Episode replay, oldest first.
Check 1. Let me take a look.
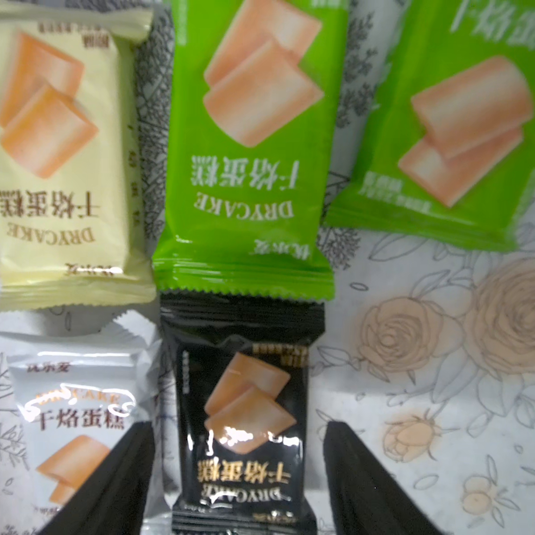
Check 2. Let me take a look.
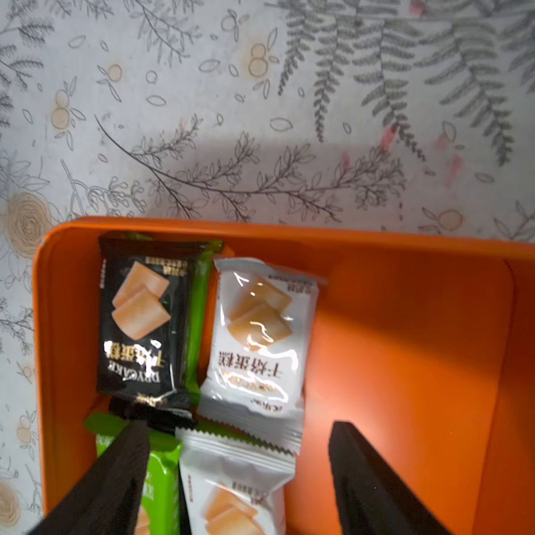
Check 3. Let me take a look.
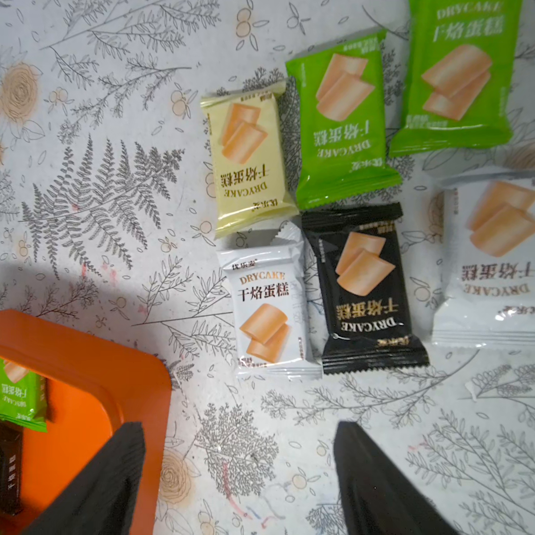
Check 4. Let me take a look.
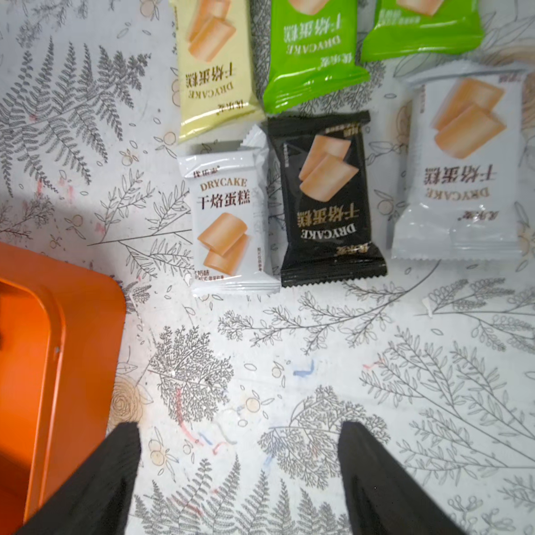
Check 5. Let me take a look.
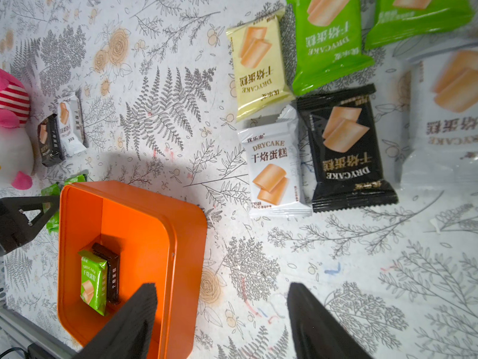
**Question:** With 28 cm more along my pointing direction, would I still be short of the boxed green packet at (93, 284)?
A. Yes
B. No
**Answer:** B

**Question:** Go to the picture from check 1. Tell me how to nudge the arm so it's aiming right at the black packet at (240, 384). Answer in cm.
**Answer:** 0.0 cm right, 1.4 cm up

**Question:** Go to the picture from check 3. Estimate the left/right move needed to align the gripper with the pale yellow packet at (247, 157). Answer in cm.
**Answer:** 0.4 cm right

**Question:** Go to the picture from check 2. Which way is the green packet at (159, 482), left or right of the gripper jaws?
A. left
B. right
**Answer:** A

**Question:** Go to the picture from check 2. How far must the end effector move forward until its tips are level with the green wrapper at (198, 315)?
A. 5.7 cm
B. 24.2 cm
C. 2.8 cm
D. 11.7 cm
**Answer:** A

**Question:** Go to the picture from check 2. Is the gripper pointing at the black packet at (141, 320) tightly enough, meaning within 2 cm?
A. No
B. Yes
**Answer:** A

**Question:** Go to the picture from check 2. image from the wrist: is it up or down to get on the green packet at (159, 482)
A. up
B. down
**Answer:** B

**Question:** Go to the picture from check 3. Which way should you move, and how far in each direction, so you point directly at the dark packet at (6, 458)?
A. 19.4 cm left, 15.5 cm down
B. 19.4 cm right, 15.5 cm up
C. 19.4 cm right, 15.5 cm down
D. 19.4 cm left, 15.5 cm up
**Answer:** A

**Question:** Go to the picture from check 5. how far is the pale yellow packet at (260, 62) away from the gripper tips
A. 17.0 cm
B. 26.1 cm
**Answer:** A

